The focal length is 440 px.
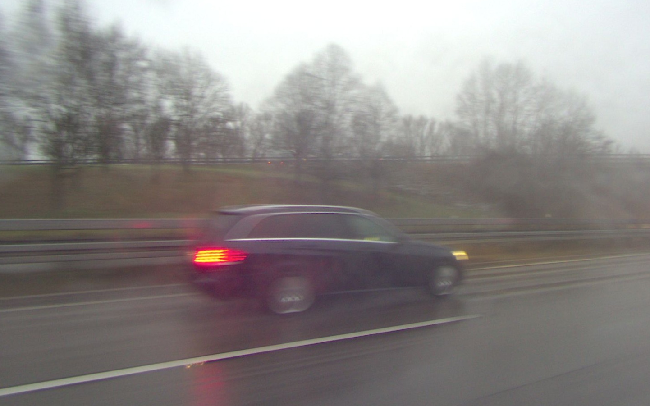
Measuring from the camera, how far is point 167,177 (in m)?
42.6

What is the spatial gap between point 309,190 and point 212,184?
10027 millimetres

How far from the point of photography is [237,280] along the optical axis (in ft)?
18.6

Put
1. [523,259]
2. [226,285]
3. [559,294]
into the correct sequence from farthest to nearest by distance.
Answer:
[523,259] > [559,294] > [226,285]

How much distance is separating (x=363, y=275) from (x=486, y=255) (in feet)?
23.5

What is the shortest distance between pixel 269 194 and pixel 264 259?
3503 centimetres

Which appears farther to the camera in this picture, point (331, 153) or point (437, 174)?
point (437, 174)

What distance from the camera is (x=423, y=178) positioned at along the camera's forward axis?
54.8 meters

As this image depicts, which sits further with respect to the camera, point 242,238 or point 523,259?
point 523,259

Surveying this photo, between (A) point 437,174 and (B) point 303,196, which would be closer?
(B) point 303,196

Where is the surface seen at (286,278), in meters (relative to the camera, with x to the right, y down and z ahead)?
(-0.52, 0.98, 5.96)

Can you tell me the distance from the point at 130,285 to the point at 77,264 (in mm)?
578

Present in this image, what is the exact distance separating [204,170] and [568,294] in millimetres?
44791

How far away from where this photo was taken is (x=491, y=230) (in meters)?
13.7

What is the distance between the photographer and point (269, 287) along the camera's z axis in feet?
19.0

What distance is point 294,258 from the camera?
5.99 m

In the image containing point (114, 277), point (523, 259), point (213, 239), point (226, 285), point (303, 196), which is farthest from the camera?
point (303, 196)

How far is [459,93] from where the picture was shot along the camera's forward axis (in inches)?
48.4

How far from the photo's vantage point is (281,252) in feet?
19.4

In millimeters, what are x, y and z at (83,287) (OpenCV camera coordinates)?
(-2598, 874, 4805)

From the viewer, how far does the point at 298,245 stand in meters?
6.07

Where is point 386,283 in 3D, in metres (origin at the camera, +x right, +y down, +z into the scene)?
(0.97, 1.21, 6.94)

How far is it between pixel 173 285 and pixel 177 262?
0.83 feet
